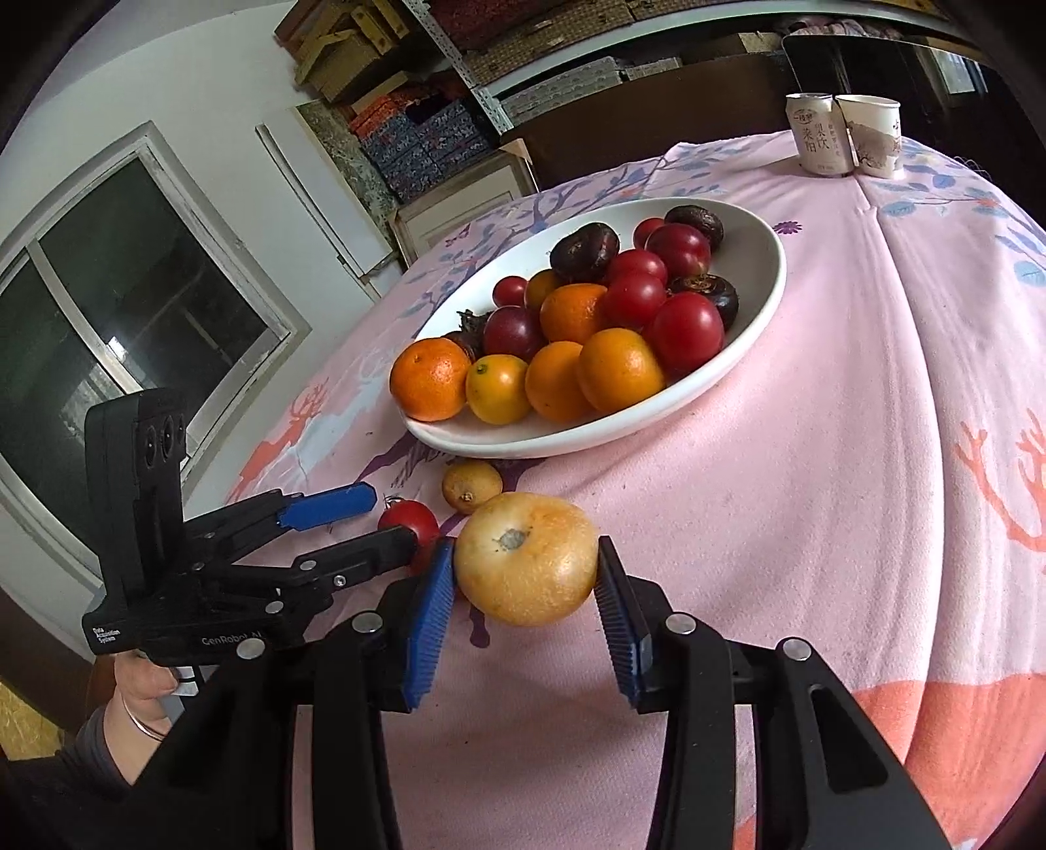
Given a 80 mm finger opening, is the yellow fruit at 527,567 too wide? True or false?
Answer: false
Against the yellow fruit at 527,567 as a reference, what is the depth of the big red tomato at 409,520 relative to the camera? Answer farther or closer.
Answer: farther
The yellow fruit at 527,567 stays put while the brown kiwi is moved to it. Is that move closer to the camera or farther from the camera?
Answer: closer
